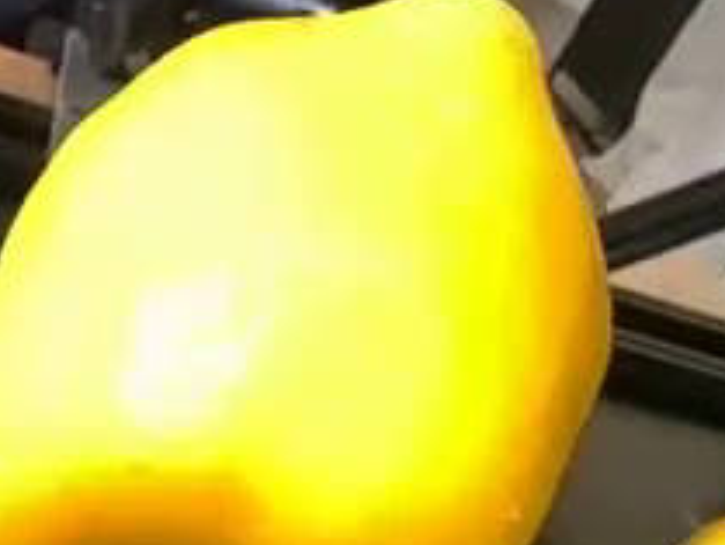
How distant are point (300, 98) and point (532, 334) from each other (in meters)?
0.022

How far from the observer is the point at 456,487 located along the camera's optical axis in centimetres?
7.5

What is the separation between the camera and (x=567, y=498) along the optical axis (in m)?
0.487

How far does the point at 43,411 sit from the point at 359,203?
0.086 ft

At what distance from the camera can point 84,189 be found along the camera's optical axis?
0.267 feet

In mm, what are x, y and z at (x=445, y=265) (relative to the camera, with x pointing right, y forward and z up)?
(5, 76, 0)

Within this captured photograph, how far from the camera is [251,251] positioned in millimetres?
74

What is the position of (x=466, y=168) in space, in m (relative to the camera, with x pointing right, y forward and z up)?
(0.006, 0.079, 0.007)

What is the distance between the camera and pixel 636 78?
4359 millimetres

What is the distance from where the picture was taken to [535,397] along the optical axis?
0.078 m

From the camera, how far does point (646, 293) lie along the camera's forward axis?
0.676 meters

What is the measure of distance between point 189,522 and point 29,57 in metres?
0.609

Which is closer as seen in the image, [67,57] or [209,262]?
[209,262]

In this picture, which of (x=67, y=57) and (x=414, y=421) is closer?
(x=414, y=421)

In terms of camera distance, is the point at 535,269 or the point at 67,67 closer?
the point at 535,269

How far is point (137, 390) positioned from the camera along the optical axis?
7.4cm

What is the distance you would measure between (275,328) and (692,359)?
1.929ft

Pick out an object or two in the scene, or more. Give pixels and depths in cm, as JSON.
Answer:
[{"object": "yellow fruit", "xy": [282, 366], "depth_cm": 7.3}]
